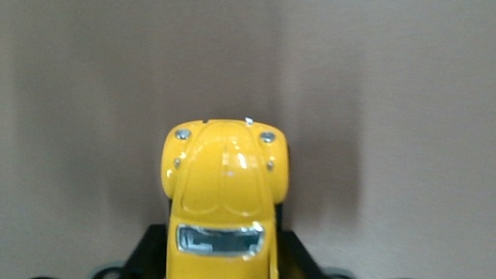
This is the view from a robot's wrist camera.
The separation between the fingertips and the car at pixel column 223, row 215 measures 1.9 inches.
